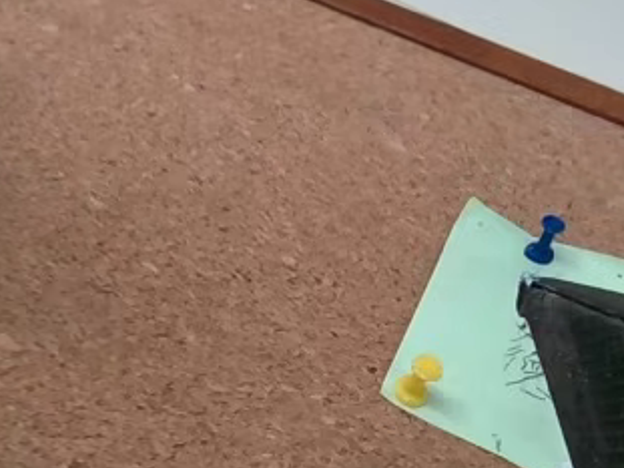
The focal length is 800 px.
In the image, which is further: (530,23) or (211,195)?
(530,23)

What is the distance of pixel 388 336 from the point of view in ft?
0.637

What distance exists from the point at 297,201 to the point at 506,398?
0.242 feet

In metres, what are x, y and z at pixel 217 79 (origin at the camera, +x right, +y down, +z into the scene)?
(-0.030, -0.050, 0.251)

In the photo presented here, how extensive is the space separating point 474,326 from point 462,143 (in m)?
0.076

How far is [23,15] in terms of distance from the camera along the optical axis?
25.3 cm

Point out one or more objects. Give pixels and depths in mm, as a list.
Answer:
- yellow pushpin [418, 384]: 184 mm
- blue pushpin [542, 240]: 224 mm

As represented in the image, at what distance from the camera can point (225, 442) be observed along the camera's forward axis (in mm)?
162

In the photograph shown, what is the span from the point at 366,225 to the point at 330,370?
0.051 m

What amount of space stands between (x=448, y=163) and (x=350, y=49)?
6.2cm

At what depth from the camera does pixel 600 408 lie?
9.3 centimetres

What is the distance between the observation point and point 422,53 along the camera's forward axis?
0.291m

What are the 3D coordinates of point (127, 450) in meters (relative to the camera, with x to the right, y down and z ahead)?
(-0.037, 0.044, 0.155)

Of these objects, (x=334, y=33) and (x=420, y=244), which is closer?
(x=420, y=244)

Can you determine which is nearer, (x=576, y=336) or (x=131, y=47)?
(x=576, y=336)

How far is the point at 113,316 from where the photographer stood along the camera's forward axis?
0.177 m

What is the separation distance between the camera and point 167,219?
0.664 ft

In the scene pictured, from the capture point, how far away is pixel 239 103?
245 millimetres
